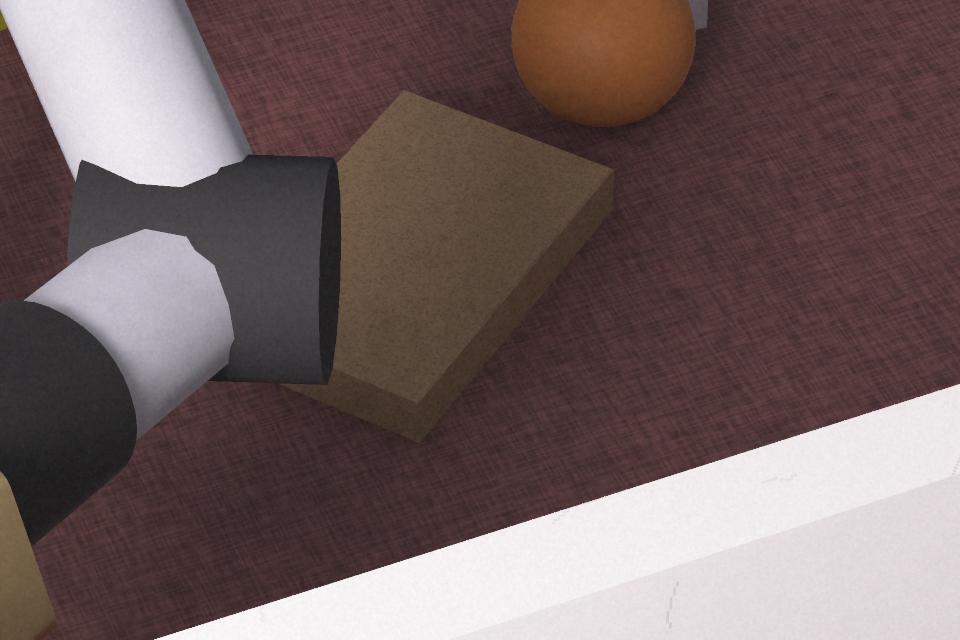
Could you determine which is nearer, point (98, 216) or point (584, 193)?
point (98, 216)

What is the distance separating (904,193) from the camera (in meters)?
1.416

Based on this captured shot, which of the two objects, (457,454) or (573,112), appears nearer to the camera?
(457,454)

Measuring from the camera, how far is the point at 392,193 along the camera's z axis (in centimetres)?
138.8

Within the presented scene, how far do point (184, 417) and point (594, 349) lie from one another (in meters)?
0.152

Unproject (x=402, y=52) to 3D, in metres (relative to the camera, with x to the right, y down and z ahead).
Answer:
(-0.031, -0.107, 1.480)

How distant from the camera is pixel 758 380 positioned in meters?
1.346

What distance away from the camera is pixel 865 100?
145.5 cm

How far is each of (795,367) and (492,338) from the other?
0.111 meters

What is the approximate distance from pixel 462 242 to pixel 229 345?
1.147ft

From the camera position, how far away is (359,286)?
4.437 ft

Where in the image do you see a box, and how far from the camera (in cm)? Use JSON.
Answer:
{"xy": [445, 254], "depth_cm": 136.4}

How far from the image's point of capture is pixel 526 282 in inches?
53.54

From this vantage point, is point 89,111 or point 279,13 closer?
point 89,111

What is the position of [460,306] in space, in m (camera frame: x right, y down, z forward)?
(-0.007, -0.005, 1.344)

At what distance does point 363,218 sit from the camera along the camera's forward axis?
4.523ft

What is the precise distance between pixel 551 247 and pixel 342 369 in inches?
3.91

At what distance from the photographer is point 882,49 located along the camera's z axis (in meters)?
1.477
